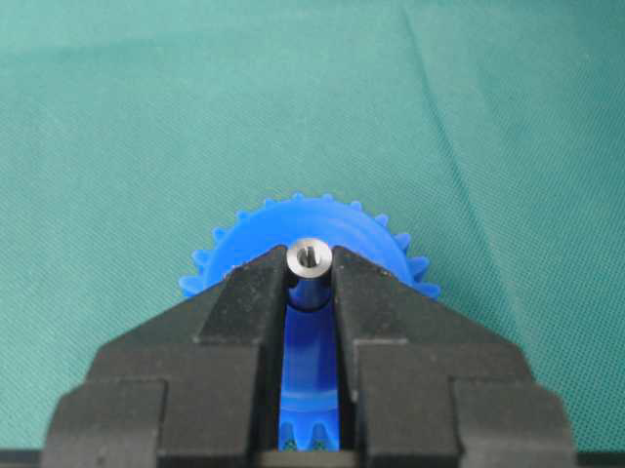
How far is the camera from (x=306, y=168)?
0.802 feet

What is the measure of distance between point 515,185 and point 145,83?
6.08 inches

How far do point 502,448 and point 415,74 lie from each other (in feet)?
0.691

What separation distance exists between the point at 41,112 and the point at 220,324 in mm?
192

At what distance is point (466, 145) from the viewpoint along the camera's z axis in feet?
0.816

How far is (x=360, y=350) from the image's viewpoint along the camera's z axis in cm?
9.8

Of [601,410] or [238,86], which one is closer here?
[601,410]

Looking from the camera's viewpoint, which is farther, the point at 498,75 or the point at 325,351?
the point at 498,75

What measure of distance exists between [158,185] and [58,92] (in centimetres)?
6.5

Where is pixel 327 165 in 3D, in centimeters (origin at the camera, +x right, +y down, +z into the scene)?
(0.7, -3.0, 24.5)

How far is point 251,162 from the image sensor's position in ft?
0.807

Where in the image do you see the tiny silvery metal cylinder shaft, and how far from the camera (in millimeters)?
(310, 259), 147 millimeters

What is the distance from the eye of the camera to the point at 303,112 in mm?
256

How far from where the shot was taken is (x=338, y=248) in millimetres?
147

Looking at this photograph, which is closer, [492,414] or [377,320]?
[492,414]

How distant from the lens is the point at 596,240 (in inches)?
9.04

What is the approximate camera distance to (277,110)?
0.257 meters

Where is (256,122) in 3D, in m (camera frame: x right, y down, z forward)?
(-0.021, -0.049, 0.255)
